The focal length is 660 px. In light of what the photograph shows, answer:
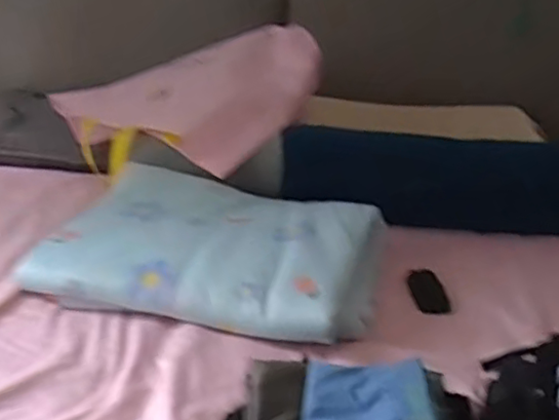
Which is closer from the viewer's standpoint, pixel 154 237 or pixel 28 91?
pixel 154 237

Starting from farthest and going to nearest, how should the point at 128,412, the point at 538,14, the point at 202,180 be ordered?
the point at 538,14, the point at 202,180, the point at 128,412

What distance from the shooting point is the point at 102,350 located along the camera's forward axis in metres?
0.879

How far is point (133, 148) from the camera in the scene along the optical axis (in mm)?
1260

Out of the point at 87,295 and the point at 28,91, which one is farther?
the point at 28,91

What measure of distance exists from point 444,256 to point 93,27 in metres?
0.975

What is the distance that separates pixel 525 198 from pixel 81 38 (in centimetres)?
107.0

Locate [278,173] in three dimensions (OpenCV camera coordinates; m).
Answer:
(-0.003, -0.072, 1.284)

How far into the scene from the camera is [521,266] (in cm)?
118.3

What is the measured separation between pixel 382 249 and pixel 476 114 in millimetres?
650

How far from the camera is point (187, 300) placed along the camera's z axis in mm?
931

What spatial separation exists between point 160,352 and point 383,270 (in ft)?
1.374

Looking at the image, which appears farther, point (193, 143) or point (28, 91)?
point (28, 91)

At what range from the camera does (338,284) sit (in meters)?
0.910

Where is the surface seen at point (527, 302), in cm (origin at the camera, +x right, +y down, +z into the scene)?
(39.4, 14.7, 105.2)

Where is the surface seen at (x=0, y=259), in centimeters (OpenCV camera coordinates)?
(-48.2, 8.5, 111.2)

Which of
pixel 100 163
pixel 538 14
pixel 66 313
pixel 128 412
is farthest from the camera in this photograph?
pixel 538 14

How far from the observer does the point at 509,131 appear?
5.249 feet

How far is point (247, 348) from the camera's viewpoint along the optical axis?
87.5cm

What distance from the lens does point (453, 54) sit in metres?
1.896

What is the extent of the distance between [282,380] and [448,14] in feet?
4.504

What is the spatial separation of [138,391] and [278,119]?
75.6 cm

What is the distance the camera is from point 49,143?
4.796ft
